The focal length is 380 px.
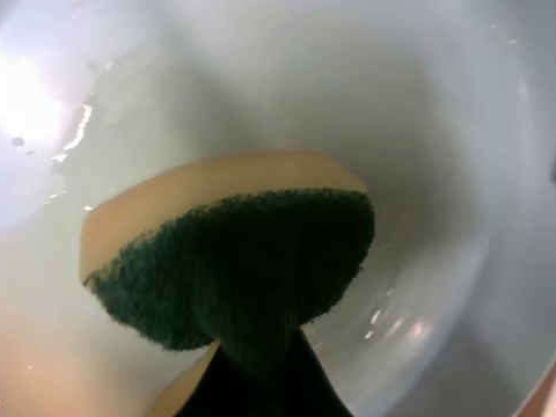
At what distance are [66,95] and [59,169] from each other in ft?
0.052

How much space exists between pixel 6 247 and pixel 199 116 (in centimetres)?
5.2

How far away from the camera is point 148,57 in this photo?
3.19 inches

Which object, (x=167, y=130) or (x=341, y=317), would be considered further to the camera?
(x=341, y=317)

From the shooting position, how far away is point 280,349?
7.3cm

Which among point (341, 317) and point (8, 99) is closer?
point (8, 99)

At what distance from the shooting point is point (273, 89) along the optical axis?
0.091 metres

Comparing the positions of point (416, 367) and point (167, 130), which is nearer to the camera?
point (167, 130)

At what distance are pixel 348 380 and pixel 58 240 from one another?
0.089 metres

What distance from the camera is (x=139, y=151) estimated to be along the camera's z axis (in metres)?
0.085

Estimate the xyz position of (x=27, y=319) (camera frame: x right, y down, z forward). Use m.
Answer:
(-0.060, 0.026, 0.087)

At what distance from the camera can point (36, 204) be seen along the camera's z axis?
3.17 inches

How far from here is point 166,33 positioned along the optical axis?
0.081 meters

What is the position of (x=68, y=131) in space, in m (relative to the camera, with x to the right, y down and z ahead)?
(-0.045, -0.017, 0.079)

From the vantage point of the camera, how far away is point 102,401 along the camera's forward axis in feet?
0.318

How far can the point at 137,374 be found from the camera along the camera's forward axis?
0.097 meters

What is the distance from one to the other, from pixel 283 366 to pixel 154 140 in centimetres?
5.6
